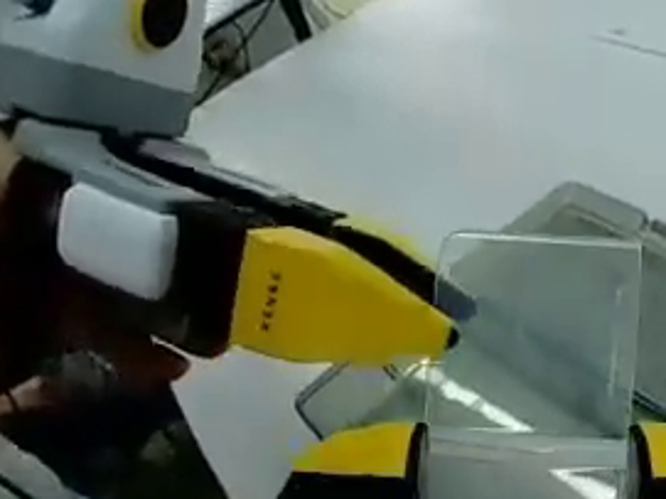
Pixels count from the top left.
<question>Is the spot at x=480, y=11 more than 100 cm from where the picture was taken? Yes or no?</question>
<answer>No</answer>
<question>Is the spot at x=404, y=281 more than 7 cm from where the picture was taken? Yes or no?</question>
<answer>Yes</answer>
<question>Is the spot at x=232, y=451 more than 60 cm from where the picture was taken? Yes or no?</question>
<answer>No</answer>
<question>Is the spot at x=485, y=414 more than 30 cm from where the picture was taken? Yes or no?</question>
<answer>No</answer>
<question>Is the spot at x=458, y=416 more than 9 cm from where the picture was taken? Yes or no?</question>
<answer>Yes</answer>
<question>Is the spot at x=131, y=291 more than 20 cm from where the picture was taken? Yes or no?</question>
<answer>No</answer>
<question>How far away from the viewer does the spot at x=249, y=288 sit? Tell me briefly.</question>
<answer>Around 11.7 cm.</answer>
